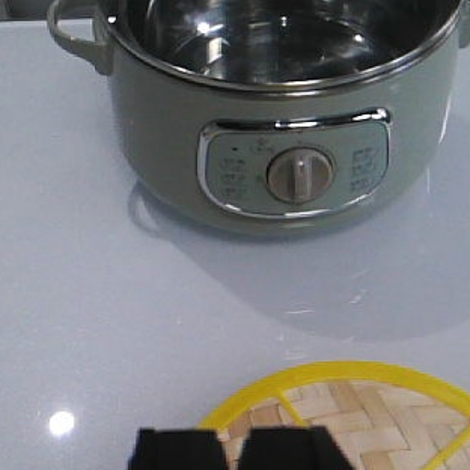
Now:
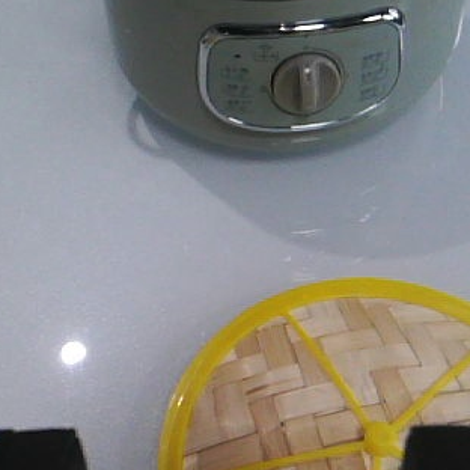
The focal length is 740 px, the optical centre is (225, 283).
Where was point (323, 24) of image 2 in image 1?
[315, 122]
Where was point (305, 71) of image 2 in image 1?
[298, 164]
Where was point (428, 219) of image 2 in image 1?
[416, 303]
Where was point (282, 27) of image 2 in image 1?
[277, 124]
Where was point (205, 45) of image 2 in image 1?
[205, 138]
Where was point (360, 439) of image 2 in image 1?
out of view
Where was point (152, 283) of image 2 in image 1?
[148, 362]
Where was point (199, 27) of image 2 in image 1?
[199, 122]
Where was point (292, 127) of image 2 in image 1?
[286, 214]
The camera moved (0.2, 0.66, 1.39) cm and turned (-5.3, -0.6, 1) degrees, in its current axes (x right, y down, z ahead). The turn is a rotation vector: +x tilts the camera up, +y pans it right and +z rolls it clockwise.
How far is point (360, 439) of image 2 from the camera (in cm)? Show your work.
Match in image 1: out of view, so can't triangulate
Estimated depth ≈ 36.1 cm
